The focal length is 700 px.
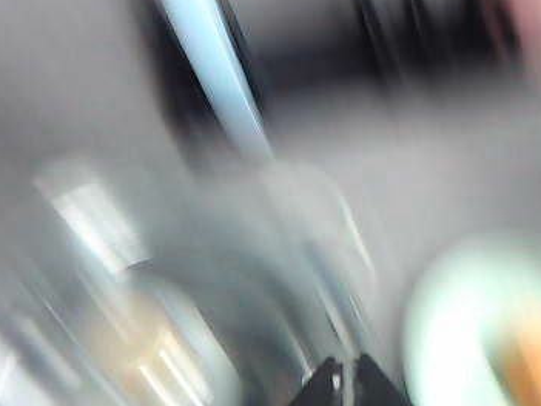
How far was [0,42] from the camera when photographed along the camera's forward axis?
670 millimetres

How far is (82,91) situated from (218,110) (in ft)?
0.548

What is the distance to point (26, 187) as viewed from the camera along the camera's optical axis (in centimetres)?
60.2

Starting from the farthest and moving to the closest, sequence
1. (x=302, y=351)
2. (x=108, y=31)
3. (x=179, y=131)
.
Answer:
(x=108, y=31), (x=179, y=131), (x=302, y=351)

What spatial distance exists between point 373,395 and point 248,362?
15.46 inches

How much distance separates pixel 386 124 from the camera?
0.647 metres

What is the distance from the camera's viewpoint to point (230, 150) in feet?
2.059

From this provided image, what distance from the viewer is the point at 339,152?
24.81 inches

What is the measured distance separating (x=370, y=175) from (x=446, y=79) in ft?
0.429

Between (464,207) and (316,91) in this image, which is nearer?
(464,207)

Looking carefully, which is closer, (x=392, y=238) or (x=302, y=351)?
(x=302, y=351)

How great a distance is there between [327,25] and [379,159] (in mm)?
156

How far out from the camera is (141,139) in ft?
2.063

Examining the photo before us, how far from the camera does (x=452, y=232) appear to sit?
0.595 m

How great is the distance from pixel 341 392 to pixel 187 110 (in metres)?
0.507

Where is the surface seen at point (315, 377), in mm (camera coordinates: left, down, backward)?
(-7, 29, -116)

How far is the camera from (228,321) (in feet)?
1.628

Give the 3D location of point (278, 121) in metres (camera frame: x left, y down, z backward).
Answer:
(-0.007, -0.075, -0.642)

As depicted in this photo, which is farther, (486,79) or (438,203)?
(486,79)

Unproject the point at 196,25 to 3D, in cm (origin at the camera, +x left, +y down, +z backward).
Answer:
(4.9, -12.0, -48.7)

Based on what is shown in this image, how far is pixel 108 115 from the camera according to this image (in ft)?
2.101

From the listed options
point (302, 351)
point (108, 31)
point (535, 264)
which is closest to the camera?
point (302, 351)

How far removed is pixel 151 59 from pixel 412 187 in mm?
269
